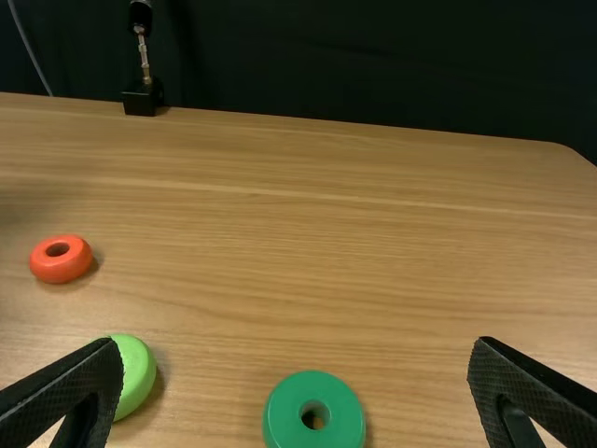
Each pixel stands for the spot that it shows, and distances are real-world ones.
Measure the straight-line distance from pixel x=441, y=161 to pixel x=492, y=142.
14.3 centimeters.
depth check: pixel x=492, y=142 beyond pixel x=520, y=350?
Yes.
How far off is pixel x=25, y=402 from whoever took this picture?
6.4 centimeters.
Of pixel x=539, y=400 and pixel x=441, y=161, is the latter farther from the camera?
Yes.
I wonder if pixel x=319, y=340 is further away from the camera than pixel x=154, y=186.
No.
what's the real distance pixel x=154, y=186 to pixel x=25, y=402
36.5 centimeters.
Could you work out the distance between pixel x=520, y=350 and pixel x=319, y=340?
15.4 centimeters.
